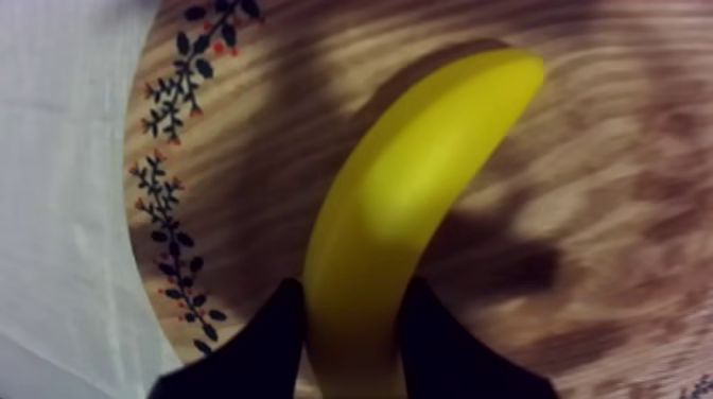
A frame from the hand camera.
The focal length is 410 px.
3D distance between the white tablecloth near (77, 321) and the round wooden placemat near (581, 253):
0.24 meters
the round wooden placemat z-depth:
0.14 meters
